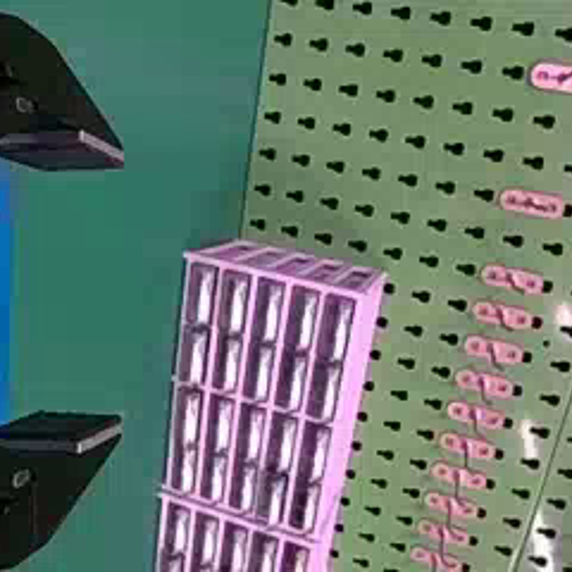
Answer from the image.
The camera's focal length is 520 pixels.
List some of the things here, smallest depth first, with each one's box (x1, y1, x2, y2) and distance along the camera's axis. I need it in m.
- pink pegboard hook: [498, 188, 567, 219]; 0.647 m
- pink pegboard hook: [481, 265, 546, 296]; 0.665 m
- pink pegboard hook: [472, 300, 536, 331]; 0.678 m
- pink pegboard hook: [465, 336, 524, 365]; 0.694 m
- pink pegboard hook: [455, 369, 515, 400]; 0.710 m
- pink pegboard hook: [448, 400, 505, 431]; 0.721 m
- pink pegboard hook: [441, 434, 498, 460]; 0.728 m
- pink pegboard hook: [431, 462, 489, 491]; 0.747 m
- pink pegboard hook: [424, 493, 479, 520]; 0.754 m
- pink pegboard hook: [417, 520, 470, 546]; 0.770 m

